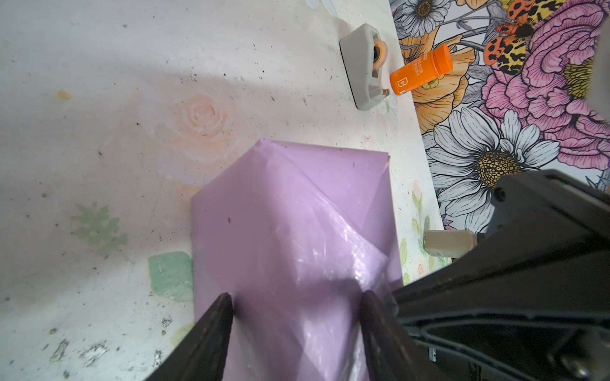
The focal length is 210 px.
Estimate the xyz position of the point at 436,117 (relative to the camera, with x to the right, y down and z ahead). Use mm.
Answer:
(395, -175, 607)

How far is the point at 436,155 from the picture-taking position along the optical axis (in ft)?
2.038

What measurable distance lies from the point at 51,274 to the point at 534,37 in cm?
80.4

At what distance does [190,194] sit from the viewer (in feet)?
0.581

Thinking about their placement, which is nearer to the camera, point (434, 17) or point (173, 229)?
point (173, 229)

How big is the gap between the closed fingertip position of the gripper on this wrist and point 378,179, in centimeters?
7.0

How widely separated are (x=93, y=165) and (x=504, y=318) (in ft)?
0.746

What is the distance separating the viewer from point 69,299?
0.411 feet

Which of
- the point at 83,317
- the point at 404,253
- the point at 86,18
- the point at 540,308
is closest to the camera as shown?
the point at 540,308

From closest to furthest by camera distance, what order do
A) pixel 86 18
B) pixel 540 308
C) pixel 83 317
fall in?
pixel 540 308, pixel 83 317, pixel 86 18

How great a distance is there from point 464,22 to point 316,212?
71.9cm

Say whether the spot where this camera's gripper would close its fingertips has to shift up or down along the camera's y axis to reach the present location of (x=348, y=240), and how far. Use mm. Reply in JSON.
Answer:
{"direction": "up", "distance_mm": 28}

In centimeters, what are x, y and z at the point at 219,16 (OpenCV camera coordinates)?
(-8.2, -16.3, 22.4)

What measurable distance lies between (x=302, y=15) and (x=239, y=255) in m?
0.345

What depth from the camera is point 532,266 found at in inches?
3.17

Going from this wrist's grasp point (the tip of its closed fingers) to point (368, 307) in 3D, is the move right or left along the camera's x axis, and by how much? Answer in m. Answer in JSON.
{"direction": "right", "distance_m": 0.029}

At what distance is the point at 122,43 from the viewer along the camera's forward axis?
0.537 ft

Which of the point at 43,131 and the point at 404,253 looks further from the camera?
the point at 404,253

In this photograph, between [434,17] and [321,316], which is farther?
[434,17]

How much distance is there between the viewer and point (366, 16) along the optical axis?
468 millimetres

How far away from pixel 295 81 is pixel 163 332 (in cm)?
27.7

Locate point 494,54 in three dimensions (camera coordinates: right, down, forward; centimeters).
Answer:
(46.6, -28.3, 50.3)

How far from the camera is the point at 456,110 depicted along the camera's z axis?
573 millimetres

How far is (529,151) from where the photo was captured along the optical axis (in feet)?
1.609

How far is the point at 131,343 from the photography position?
0.140 metres

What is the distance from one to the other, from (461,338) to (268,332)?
0.085m

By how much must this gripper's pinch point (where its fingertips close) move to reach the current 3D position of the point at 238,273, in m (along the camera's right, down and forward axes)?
(-0.026, -0.013, 0.003)
